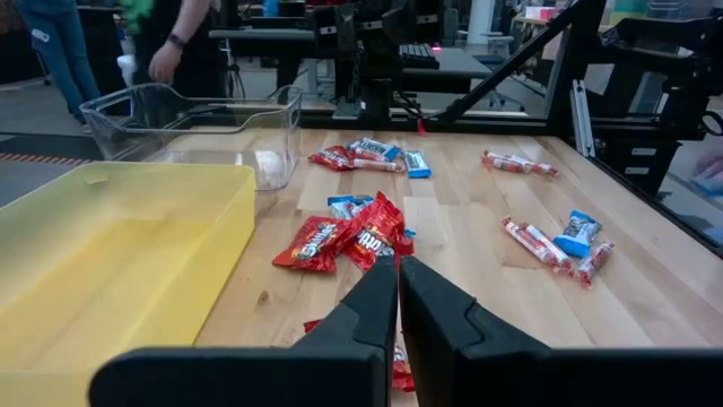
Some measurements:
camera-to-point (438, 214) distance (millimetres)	439
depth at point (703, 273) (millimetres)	348
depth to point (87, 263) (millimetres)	344
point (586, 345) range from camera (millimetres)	270
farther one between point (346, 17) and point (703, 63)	point (703, 63)
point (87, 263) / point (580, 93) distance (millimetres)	769
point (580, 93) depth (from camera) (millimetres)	656
